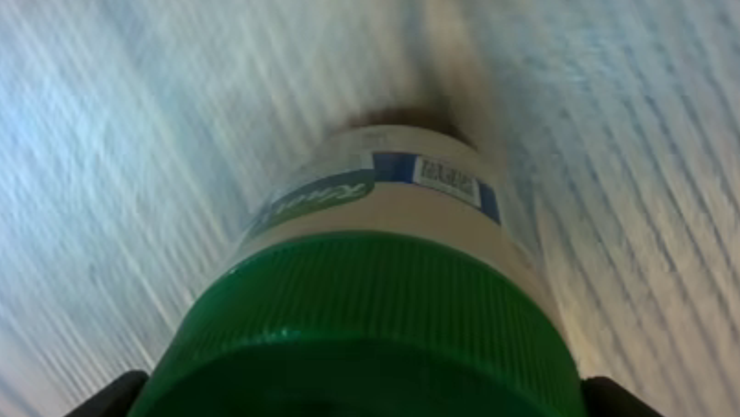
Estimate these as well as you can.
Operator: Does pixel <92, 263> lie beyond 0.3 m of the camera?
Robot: No
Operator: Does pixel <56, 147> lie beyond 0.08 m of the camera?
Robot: Yes
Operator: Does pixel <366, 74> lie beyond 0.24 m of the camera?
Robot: No
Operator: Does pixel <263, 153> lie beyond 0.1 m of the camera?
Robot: Yes
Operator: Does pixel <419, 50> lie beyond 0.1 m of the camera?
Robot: Yes
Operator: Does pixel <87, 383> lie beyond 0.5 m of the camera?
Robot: No
